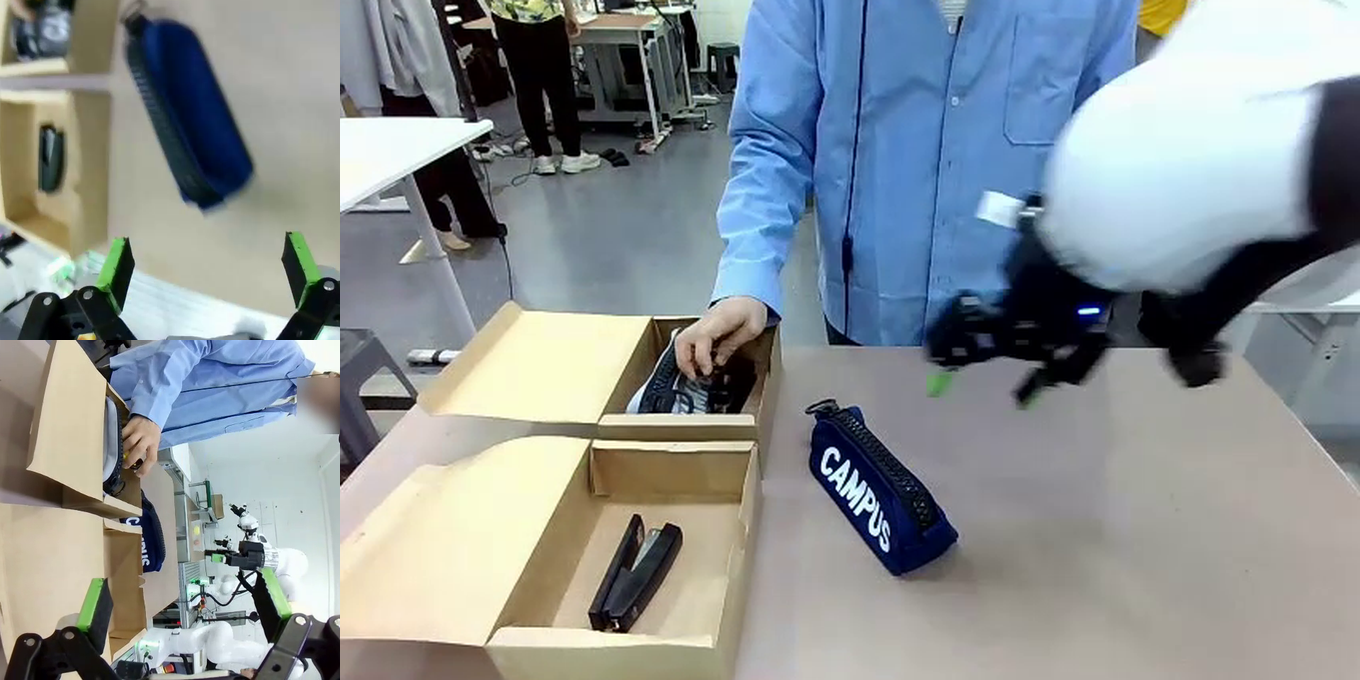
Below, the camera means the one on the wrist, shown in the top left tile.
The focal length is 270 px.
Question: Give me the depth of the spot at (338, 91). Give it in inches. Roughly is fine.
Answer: approximately 10 in

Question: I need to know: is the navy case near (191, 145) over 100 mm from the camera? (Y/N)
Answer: Y

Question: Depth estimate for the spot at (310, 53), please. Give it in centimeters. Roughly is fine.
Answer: approximately 26 cm

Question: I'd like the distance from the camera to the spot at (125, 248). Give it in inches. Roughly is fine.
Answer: approximately 5 in

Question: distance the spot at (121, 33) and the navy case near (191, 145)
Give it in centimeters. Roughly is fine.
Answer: approximately 21 cm

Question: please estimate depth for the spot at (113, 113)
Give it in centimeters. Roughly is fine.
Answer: approximately 39 cm

